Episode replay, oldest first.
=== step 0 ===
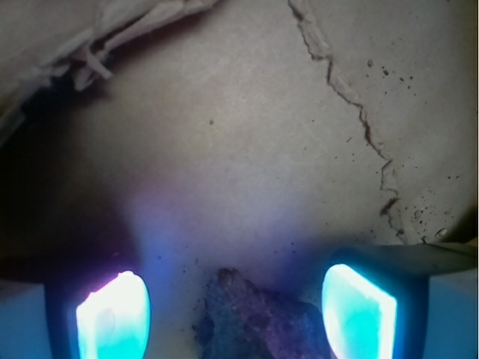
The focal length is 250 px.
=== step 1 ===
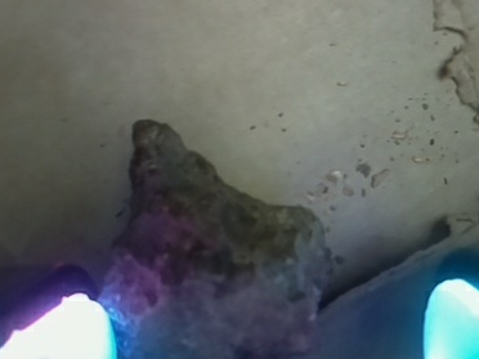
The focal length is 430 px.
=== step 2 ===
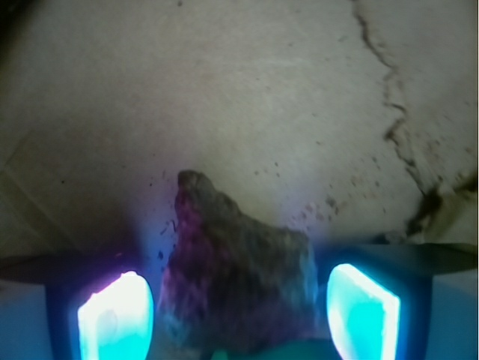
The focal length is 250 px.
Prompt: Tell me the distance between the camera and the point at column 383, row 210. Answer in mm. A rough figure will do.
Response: 76 mm

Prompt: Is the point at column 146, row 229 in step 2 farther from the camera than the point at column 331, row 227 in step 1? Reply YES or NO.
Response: NO

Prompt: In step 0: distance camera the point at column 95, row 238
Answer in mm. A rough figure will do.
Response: 66 mm

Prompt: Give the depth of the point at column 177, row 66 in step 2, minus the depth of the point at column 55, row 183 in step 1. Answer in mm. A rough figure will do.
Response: -22 mm

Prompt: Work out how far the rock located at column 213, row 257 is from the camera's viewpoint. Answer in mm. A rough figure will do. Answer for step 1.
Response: 61 mm

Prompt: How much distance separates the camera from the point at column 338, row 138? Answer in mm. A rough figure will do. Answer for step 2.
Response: 69 mm

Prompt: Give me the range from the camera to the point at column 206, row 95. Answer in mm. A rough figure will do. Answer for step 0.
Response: 62 mm

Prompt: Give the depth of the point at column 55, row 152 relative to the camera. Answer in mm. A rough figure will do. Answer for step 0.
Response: 59 mm

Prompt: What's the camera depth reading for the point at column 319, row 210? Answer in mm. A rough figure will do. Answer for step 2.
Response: 73 mm

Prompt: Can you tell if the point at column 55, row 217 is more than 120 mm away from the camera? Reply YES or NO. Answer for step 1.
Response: NO

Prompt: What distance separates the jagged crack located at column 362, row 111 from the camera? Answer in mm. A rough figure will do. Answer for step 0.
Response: 72 mm

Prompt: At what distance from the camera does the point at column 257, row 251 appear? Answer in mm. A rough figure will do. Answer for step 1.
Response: 63 mm

